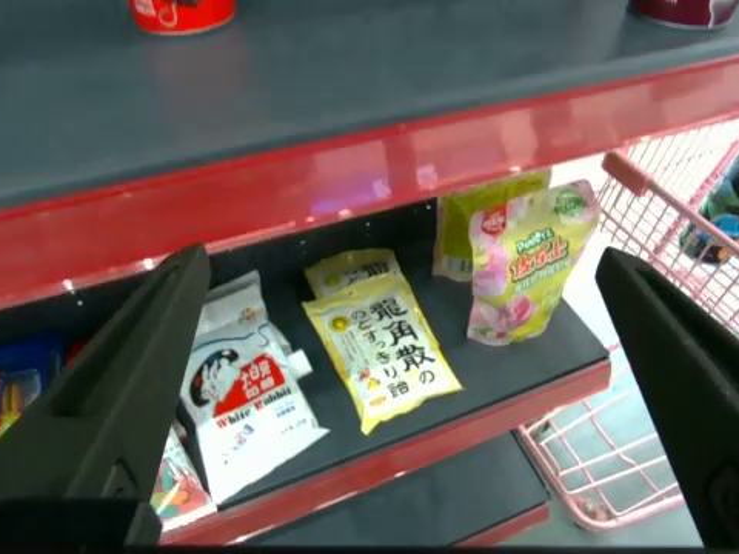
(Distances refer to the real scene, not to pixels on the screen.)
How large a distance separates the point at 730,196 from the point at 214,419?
2.100ft

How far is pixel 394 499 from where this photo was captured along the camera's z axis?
0.895m

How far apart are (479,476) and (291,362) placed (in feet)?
1.698

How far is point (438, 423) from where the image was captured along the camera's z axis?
1.916 feet

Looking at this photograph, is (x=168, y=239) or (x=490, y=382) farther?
(x=490, y=382)

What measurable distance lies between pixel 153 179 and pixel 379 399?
1.361ft

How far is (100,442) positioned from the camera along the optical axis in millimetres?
74

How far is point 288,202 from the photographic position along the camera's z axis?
24.1 centimetres

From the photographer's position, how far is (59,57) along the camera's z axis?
0.302 metres

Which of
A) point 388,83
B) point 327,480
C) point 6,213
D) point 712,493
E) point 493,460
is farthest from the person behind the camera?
point 493,460

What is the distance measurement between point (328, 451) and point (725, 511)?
510mm

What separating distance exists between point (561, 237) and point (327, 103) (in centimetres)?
41.2

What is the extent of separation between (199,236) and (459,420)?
0.445m

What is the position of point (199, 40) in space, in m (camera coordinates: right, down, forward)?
(-0.106, -0.147, 0.316)

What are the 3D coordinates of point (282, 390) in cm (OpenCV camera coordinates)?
(-9.8, 12.8, 56.6)

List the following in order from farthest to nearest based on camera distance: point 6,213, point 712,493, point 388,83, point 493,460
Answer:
point 493,460 → point 388,83 → point 6,213 → point 712,493

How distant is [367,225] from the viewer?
729mm

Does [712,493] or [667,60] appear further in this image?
[667,60]

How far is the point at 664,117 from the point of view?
302 millimetres

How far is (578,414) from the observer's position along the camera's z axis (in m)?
1.099

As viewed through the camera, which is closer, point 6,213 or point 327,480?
point 6,213

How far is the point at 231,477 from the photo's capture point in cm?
52.5

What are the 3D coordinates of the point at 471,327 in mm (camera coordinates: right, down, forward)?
(131, 65, 647)
